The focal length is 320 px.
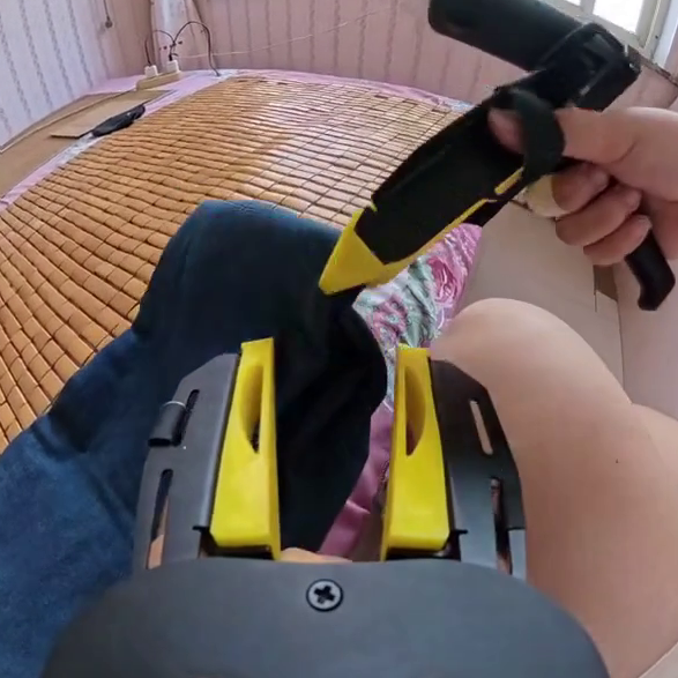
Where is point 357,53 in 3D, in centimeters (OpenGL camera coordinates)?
(9.1, 145.7, -127.8)

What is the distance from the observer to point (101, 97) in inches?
42.19

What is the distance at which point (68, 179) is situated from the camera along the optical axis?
0.578m

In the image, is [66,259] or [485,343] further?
[66,259]

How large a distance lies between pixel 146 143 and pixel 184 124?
127 millimetres

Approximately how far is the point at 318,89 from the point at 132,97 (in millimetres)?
846

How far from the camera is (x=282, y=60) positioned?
4.664 feet

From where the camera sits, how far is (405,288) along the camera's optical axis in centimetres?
38.1

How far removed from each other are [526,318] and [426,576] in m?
0.226

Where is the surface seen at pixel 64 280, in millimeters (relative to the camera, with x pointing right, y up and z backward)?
(-427, 91, -393)

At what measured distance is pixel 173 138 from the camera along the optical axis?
0.653 m

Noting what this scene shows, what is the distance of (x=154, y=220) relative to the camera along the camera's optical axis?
45.8cm

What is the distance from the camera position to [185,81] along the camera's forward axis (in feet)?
3.366

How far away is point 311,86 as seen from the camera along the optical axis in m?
0.873

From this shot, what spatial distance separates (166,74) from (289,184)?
125.4 cm

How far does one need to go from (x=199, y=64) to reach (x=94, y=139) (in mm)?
1357

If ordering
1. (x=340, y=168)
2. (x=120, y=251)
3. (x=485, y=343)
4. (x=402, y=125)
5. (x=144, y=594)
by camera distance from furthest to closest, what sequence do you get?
(x=402, y=125) > (x=340, y=168) > (x=120, y=251) > (x=485, y=343) > (x=144, y=594)

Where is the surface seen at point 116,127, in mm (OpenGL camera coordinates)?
(-691, 652, -735)

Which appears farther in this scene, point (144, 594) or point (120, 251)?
point (120, 251)

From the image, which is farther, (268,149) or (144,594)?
(268,149)

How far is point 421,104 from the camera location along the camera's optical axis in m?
0.786

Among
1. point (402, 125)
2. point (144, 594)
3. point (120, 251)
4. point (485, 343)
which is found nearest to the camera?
point (144, 594)

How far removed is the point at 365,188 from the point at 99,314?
1.432 ft
